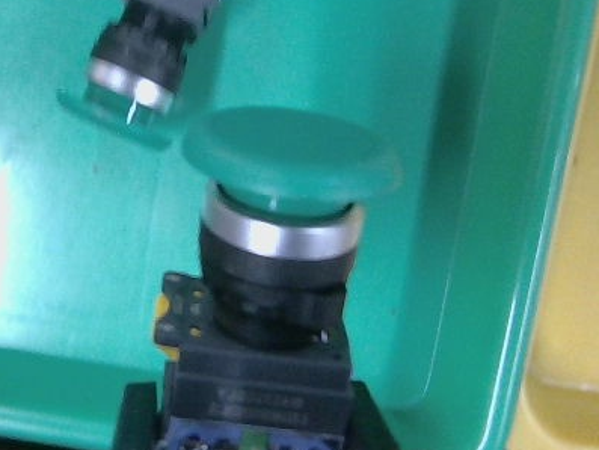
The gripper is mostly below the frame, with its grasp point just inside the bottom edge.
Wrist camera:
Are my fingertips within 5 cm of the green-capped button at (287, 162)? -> No
